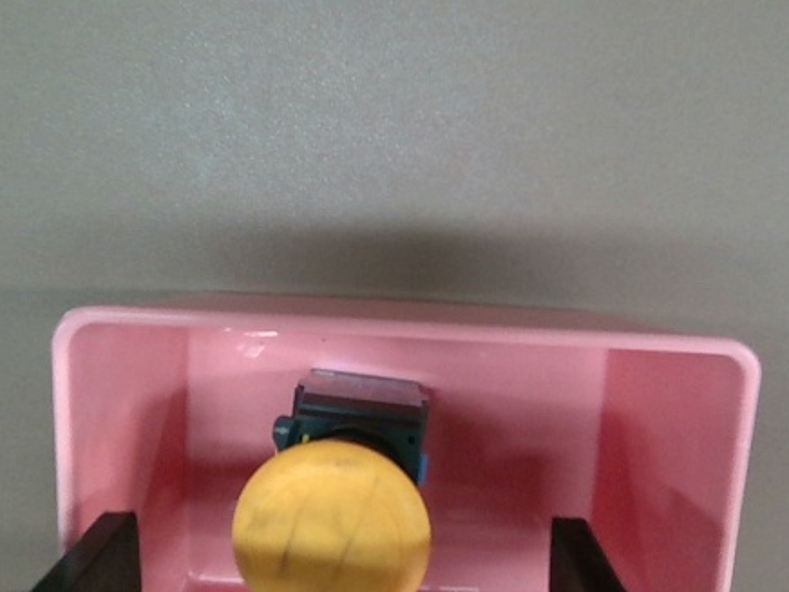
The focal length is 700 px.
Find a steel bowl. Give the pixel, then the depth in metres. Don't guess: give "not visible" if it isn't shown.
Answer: not visible
Locate a yellow button and estimate the distance from the camera (metres). Don't guess: give "not visible" if it isn't shown.
Answer: (333, 542), 0.132 m
